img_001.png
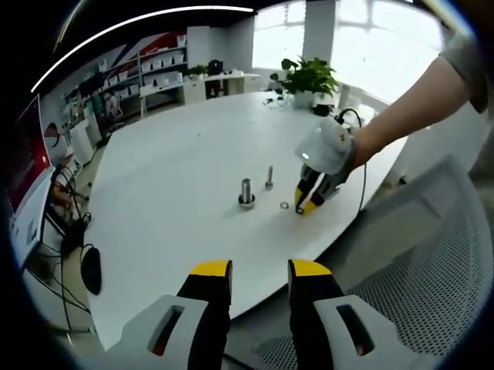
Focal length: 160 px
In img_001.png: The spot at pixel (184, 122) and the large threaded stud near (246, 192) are 618 mm apart.
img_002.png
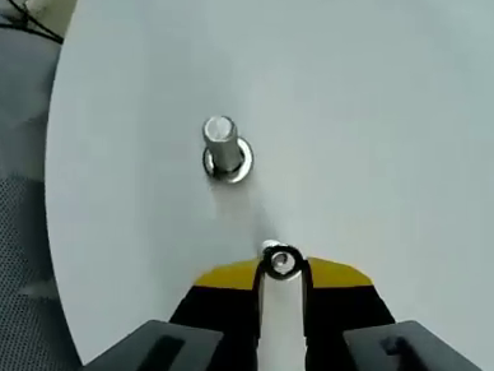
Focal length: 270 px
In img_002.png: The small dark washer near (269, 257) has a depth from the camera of 131 mm.
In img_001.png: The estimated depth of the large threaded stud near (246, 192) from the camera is 320 mm.
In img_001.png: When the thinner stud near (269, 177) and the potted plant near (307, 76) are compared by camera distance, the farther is the potted plant.
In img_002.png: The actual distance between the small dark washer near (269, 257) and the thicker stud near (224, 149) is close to 64 mm.
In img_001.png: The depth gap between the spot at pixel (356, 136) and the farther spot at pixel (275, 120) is 508 mm.
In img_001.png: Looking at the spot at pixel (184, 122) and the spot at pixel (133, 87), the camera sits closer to the spot at pixel (184, 122).
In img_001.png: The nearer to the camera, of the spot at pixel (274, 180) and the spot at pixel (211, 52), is the spot at pixel (274, 180).
